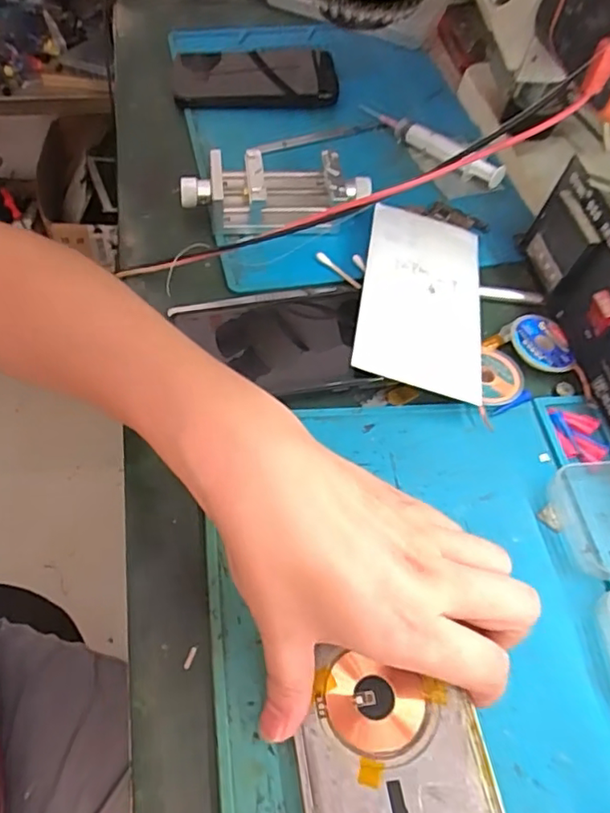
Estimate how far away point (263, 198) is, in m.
0.420
